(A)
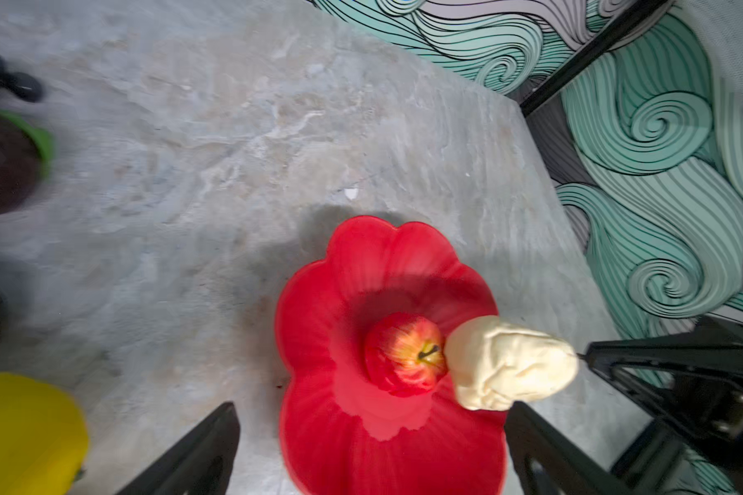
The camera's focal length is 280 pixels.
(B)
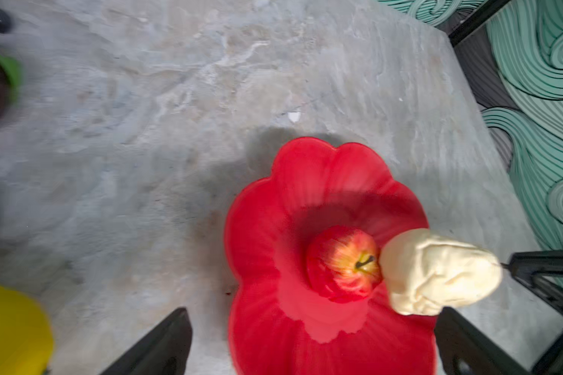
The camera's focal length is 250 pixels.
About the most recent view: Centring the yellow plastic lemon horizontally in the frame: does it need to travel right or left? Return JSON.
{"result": "right"}
